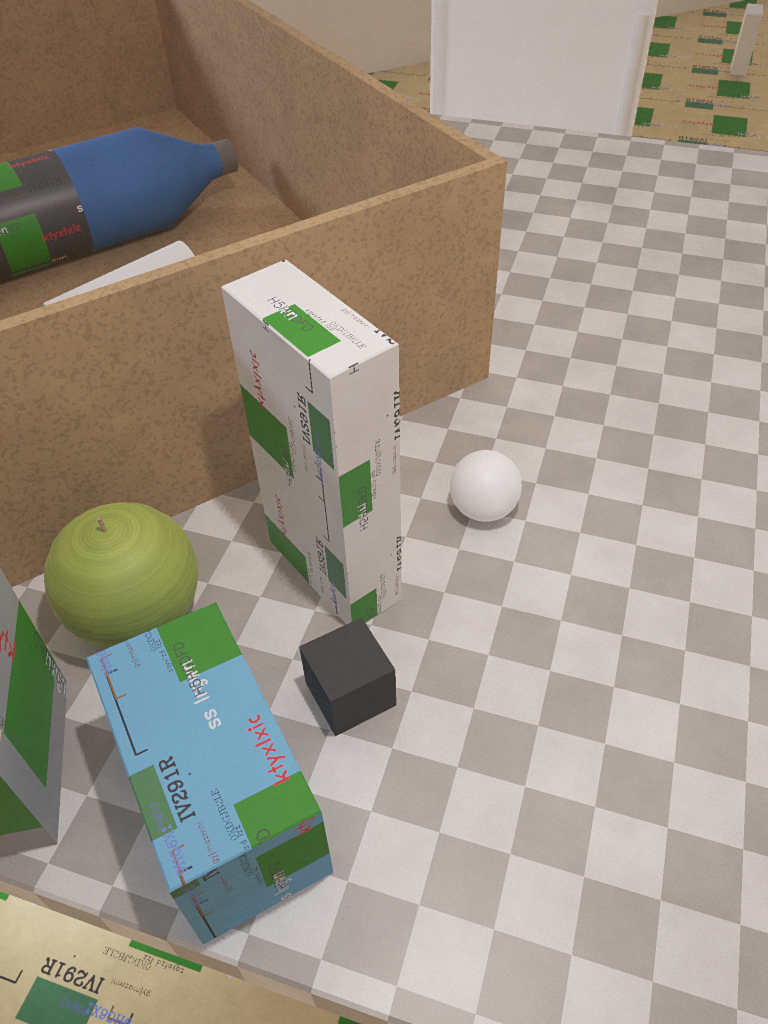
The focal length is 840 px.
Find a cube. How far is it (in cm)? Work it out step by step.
Location: (349, 676)
Endpoints: (328, 633), (371, 717)
Size in the image = sqrt((371 - 328)^2 + (717 - 633)^2) = 94 px
True size: about 5.1 cm
Distance from the camera = focal length * true size / size in the image = 840 * 5.1 / 94 = 45.6 cm
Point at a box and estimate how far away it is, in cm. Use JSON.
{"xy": [322, 434], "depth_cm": 38.7}
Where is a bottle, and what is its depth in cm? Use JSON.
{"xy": [100, 194], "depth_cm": 71.7}
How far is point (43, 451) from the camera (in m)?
0.471
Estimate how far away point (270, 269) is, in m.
0.408
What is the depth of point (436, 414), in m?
0.619
